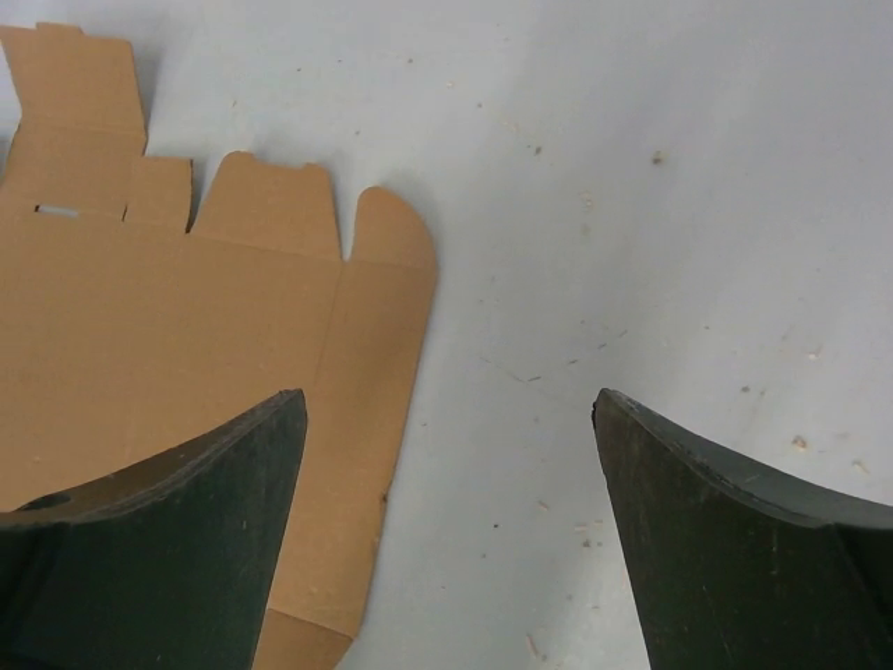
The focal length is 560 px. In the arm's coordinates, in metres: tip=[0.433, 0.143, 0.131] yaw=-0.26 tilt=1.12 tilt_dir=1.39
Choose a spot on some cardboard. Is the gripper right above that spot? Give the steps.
Cardboard: pixel (144, 328)
Spot straight below the gripper: (488, 421)
Gap right in the image ≈ -0.190 m
Gap up in the image ≈ 0.053 m
Image right, in the arm's axes = (cos(yaw), sin(yaw)) = (cos(-0.26), sin(-0.26)) = (0.966, -0.257)
Image up, in the arm's axes = (-sin(yaw), cos(yaw)) = (0.257, 0.966)
Move = gap right × image right + gap up × image up = -0.190 × (0.966, -0.257) + 0.053 × (0.257, 0.966) = (-0.170, 0.100) m
Target = tip + move = (0.433, 0.143) + (-0.170, 0.100) = (0.263, 0.243) m
Length of the move = √((-0.170)² + 0.100²) = 0.197 m
Lined up (within 0.02 m)? 0.197 ≥ 0.02, so no
